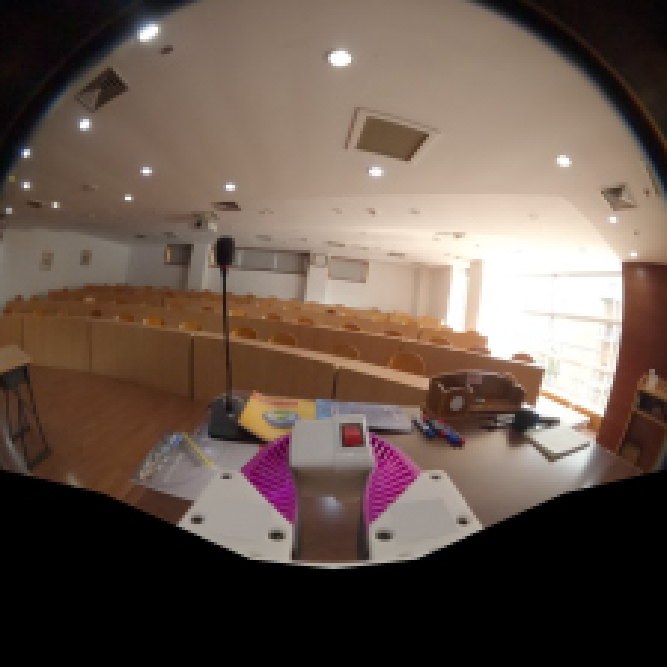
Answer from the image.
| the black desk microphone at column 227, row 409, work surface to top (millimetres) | 399 |
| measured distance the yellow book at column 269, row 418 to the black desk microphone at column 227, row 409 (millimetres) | 115 |
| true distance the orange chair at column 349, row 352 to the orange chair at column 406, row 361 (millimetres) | 640 |
